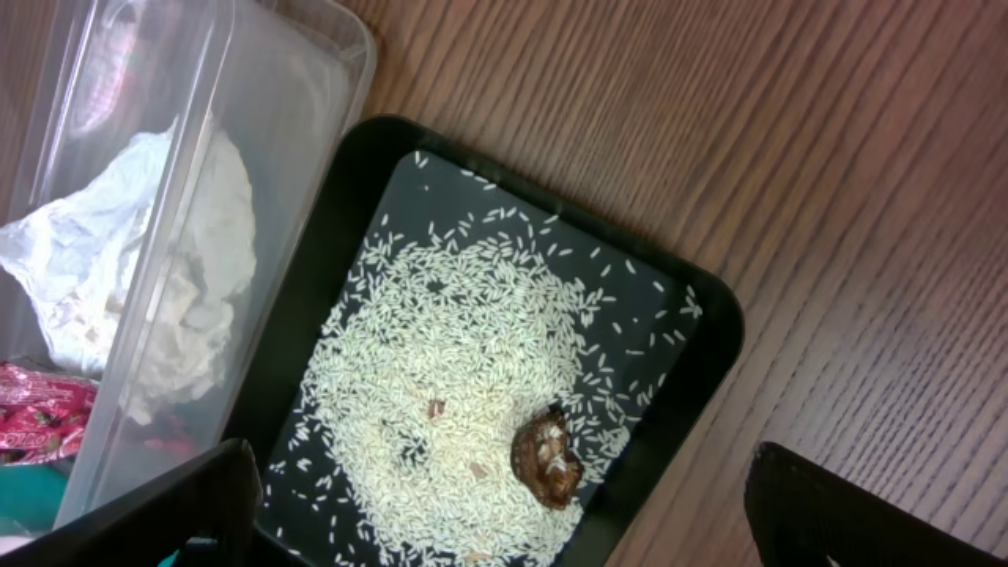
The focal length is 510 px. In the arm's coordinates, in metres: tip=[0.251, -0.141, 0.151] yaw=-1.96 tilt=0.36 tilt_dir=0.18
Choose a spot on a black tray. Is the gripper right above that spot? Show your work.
Black tray: pixel (380, 147)
Going straight down, the gripper lands at: (566, 312)
Offset right in the image ≈ -0.088 m
Offset up in the image ≈ 0.078 m
Image right, in the arm's axes = (cos(yaw), sin(yaw)) = (cos(-1.96), sin(-1.96)) = (-0.379, -0.925)
Image up, in the arm's axes = (-sin(yaw), cos(yaw)) = (0.925, -0.379)
Move = offset right × image right + offset up × image up = -0.088 × (-0.379, -0.925) + 0.078 × (0.925, -0.379) = (0.106, 0.052) m
New position = tip + move = (0.251, -0.141) + (0.106, 0.052) = (0.357, -0.089) m
Distance to move = √(0.106² + 0.052²) = 0.118 m
Lined up (within 0.02 m)? 0.118 ≥ 0.02, so no
